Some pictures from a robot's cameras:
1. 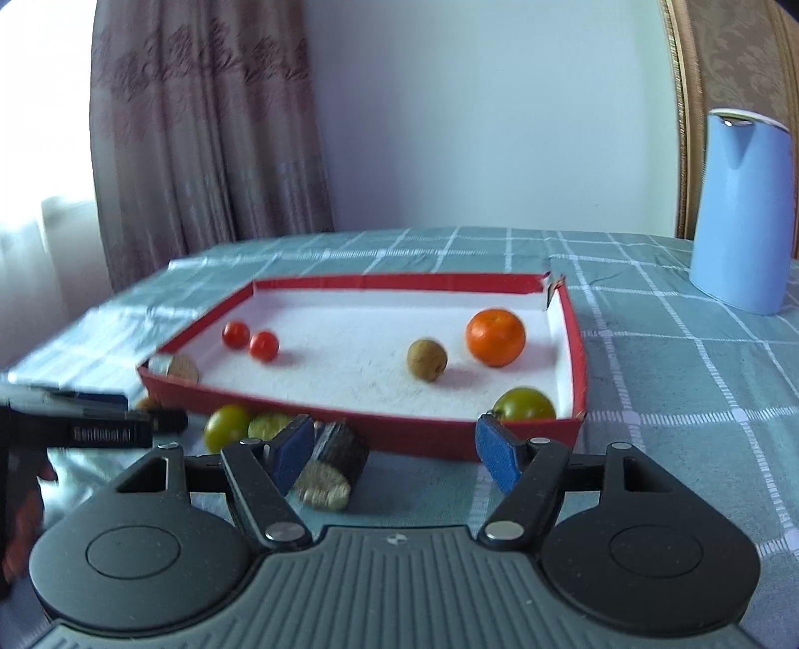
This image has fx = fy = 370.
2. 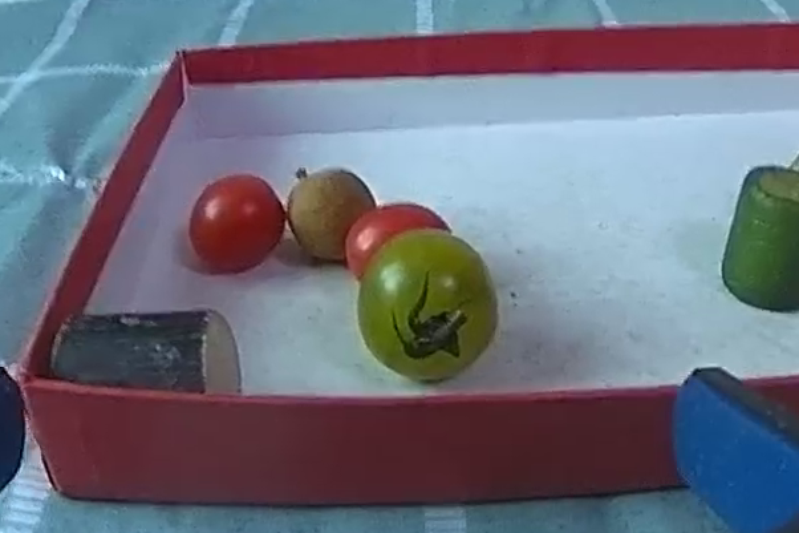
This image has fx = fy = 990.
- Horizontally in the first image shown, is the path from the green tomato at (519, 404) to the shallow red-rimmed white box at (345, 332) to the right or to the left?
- Left
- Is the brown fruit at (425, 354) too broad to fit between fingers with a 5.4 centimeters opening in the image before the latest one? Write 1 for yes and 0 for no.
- 0
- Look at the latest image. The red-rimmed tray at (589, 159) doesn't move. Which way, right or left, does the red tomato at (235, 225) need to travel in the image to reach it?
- Right
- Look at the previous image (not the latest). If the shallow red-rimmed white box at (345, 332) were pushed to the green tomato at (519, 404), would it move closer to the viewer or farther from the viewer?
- Closer
